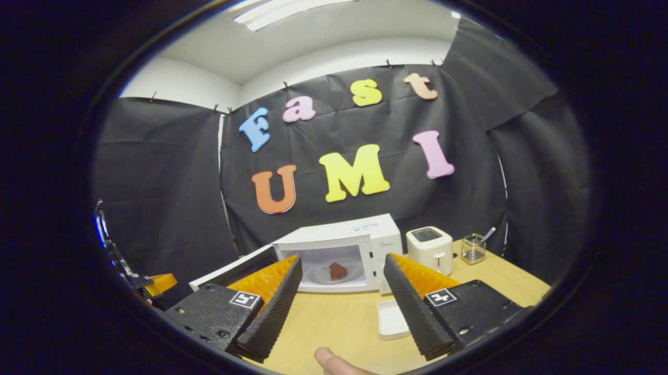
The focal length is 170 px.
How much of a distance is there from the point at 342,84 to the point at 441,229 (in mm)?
1254

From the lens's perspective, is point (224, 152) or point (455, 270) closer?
point (455, 270)

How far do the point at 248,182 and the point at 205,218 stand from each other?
1.352ft

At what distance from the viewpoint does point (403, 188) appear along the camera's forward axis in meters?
0.855

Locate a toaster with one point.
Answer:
(430,249)

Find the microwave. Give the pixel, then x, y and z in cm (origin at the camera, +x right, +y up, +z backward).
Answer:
(342, 245), at (1.7, -18.8, -48.5)

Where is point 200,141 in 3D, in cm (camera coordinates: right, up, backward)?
(-103.1, 42.7, -90.6)

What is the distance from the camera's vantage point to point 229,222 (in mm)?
1010

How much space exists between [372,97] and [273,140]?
0.729 meters

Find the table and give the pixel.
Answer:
(334, 323)

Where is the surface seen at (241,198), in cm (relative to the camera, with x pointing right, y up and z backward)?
(-63.7, -5.5, -100.1)

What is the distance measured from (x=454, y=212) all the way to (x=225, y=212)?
58.28 inches

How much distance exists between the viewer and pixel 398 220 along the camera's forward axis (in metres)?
0.851

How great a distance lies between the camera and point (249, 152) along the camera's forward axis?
3.372 ft

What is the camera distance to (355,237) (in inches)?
18.70

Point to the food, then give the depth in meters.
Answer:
(337, 271), 0.601 meters

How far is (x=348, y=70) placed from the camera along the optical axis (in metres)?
0.983

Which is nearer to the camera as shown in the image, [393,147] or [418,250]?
[418,250]

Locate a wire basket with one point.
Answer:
(473, 249)

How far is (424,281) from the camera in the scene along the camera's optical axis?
89mm

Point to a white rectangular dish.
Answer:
(392, 319)

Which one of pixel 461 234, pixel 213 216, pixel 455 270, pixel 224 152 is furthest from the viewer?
pixel 224 152

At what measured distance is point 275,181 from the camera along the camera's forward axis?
987 mm
